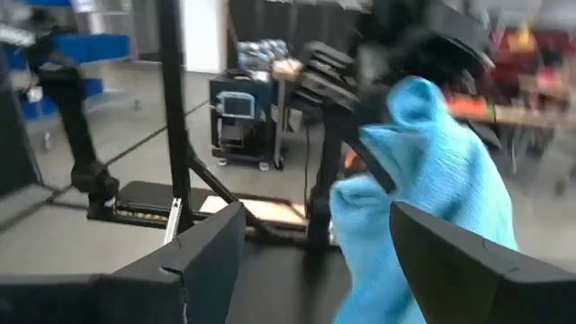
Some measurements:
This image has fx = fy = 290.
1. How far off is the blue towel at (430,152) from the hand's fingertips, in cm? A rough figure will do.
12 cm
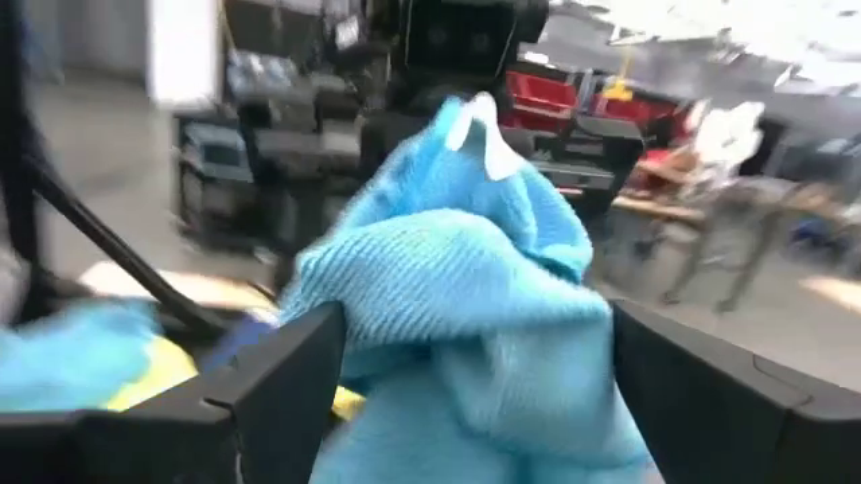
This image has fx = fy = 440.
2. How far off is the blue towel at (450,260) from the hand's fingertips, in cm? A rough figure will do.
2 cm
